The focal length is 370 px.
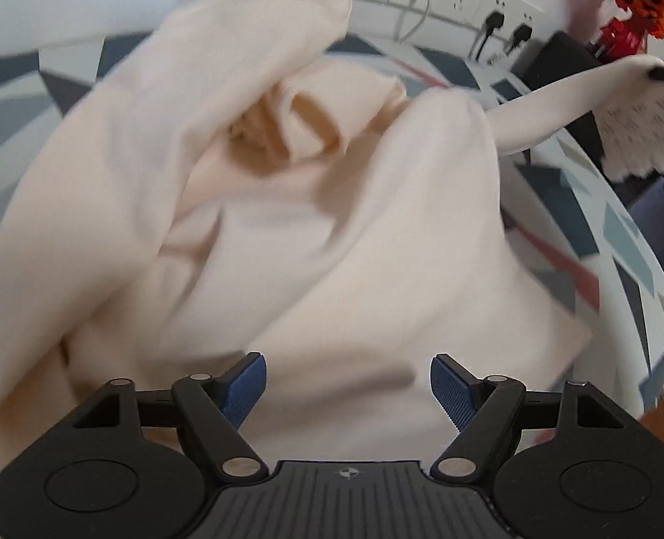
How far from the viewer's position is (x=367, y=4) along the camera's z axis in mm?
422

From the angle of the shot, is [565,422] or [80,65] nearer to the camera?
[565,422]

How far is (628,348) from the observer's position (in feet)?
0.933

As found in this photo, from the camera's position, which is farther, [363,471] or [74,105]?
[74,105]

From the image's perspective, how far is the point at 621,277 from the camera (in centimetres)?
34.3

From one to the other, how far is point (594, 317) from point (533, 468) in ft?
1.049

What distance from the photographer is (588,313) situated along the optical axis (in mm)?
288

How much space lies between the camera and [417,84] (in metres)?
0.416

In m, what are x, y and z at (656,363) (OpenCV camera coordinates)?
(0.375, 0.110, 0.290)

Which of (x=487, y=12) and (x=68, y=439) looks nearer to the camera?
(x=68, y=439)

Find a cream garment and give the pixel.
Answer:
[257, 224]

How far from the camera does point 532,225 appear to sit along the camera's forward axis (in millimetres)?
328

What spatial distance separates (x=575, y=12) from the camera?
0.489 m

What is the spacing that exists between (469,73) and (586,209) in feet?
0.929

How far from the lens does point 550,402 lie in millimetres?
83

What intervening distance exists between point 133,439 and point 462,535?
0.064 meters

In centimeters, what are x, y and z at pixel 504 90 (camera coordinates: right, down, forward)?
(28.7, -30.3, 51.5)

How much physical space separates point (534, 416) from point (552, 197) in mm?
379
